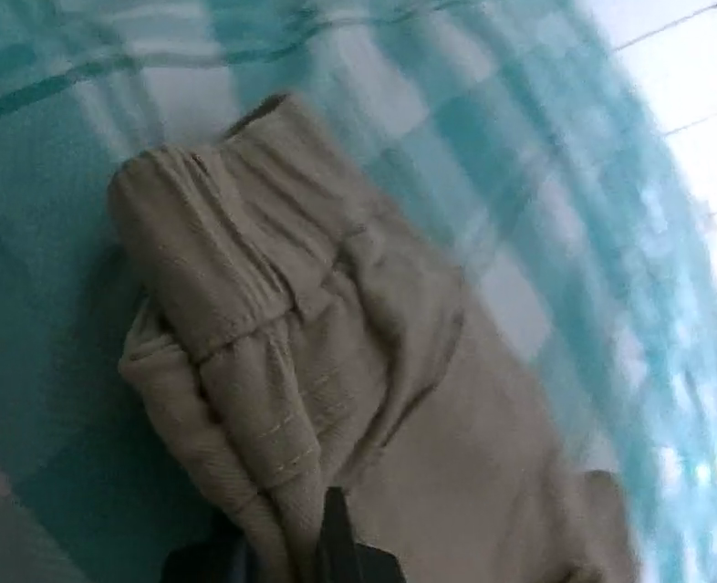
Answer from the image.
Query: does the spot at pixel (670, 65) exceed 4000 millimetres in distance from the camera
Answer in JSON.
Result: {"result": false}
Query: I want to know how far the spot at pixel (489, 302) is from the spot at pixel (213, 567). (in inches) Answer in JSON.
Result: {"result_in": 11.4}
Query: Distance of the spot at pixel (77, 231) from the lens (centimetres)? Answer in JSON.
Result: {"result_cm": 12.1}
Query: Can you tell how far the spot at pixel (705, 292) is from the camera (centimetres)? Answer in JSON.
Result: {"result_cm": 121.6}
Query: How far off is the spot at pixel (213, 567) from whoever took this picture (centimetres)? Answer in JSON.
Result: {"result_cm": 8.4}
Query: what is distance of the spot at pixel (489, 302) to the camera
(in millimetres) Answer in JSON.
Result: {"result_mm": 350}
